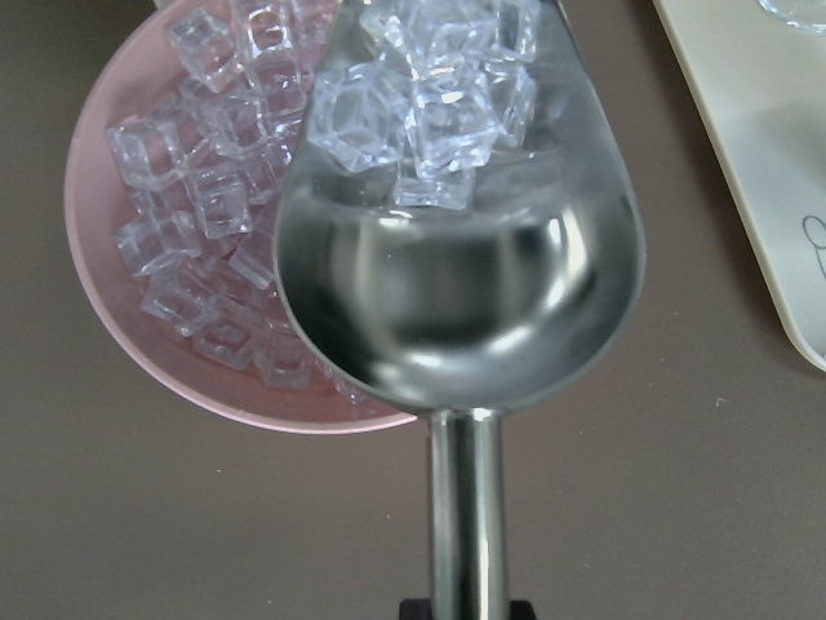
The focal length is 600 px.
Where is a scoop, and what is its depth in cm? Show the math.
Position in the image: (460, 315)
Edge pixels: (361, 387), (643, 252)
Apparent size = √((643 − 361)² + (387 − 252)²) = 313 px
Real size ≈ 9.4 cm
Distance = focal length × real size ÷ apparent size = 600 × 9.4 ÷ 313 = 18.0 cm
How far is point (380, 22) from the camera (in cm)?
18.7
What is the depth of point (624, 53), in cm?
34.2
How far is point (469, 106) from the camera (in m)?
0.188
